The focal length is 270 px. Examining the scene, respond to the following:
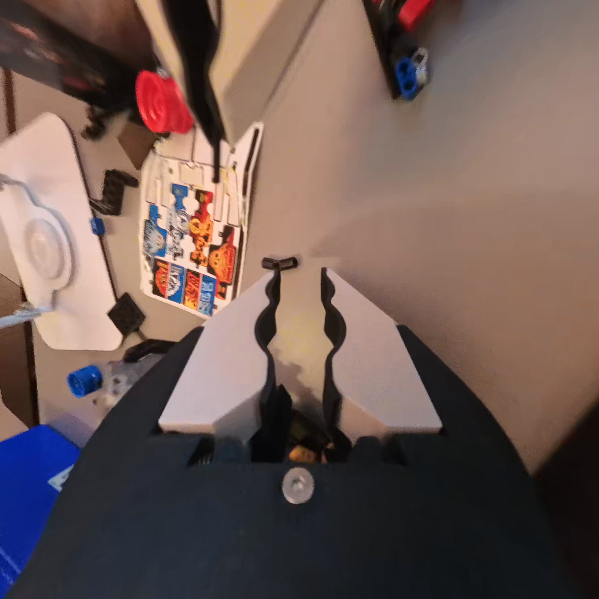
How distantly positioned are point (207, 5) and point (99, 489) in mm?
113

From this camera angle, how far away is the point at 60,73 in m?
0.177

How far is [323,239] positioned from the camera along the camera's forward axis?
0.539 ft

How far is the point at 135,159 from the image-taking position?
0.691ft

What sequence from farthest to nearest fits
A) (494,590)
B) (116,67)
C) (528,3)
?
(116,67) > (528,3) > (494,590)

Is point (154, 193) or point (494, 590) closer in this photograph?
point (494, 590)

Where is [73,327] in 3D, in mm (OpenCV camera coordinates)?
(-253, 31, 300)

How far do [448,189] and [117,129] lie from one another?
0.251m

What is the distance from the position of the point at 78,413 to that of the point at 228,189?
0.367 m

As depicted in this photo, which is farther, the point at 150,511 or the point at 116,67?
the point at 116,67

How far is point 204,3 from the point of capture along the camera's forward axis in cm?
6.6

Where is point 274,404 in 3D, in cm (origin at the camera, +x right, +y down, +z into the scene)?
(-1.6, 6.8, 17.4)

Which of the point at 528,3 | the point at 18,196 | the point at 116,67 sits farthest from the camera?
the point at 18,196

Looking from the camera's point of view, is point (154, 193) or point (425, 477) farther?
point (154, 193)

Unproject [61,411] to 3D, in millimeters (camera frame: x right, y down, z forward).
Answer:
(-327, 154, 369)

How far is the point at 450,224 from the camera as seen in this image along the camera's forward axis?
135 millimetres

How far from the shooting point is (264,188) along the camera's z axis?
174mm

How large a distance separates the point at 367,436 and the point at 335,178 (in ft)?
0.448

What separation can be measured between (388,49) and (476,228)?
0.096 meters

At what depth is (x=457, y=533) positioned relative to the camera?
0.043 meters

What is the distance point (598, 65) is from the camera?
104 mm

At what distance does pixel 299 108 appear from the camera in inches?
6.08
